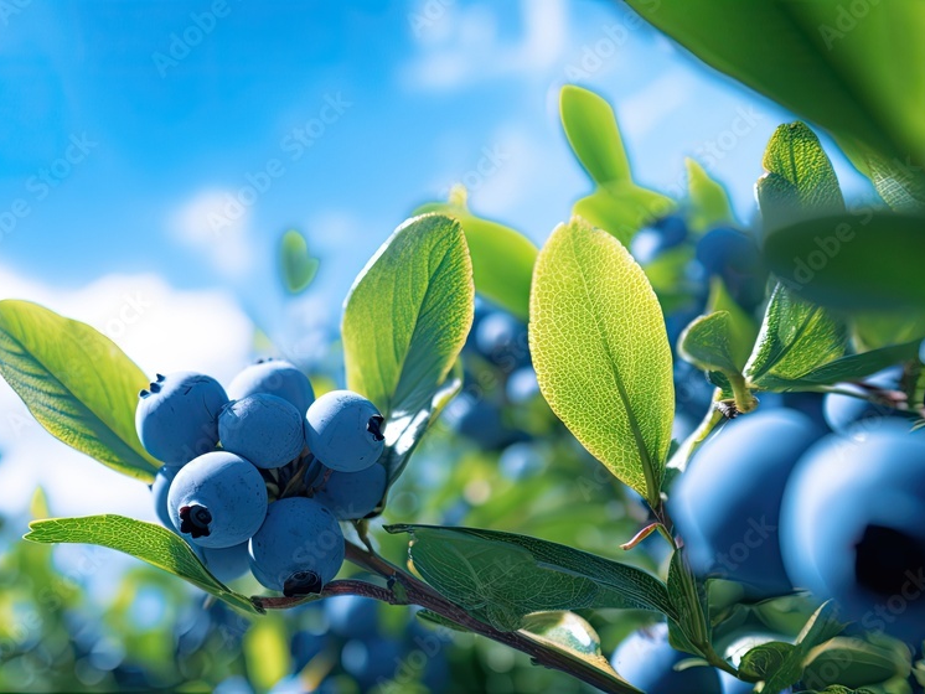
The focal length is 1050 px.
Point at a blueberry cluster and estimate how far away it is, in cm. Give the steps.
Position in the image: (263, 470)
Opposite edges: (139, 403), (362, 517)
Size in the image = √((362 - 139)² + (517 - 403)²) = 250 px
Physical size ≈ 3.7 cm
Distance from the camera = focal length × physical size / size in the image = 1050 × 3.7 / 250 = 15.5 cm
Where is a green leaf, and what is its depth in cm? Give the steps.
Position in the image: (603, 352)
Opposite edges: (566, 226), (650, 503)
Size in the image = √((650 - 566)² + (503 - 226)²) = 289 px
Physical size ≈ 3.9 cm
Distance from the camera = focal length × physical size / size in the image = 1050 × 3.9 / 289 = 14.2 cm
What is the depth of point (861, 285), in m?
0.088
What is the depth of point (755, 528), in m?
0.140
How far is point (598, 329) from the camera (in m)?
0.138
